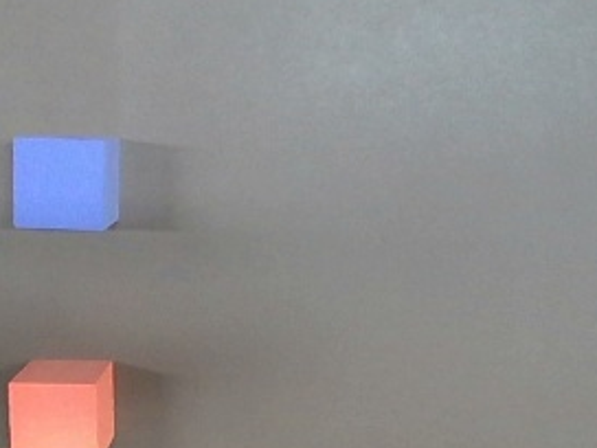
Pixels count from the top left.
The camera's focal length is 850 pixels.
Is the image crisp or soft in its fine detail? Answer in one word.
Soft
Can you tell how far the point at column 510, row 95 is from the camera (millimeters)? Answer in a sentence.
Judging by eye, the point at column 510, row 95 is 610 millimeters from the camera.
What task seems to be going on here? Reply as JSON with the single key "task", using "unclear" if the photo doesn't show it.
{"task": "unclear"}
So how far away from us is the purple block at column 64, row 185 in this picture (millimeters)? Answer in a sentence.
The purple block at column 64, row 185 lies at roughly 555 millimeters from the camera.
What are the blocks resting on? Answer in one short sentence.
The blocks are resting on a plain grey surface.
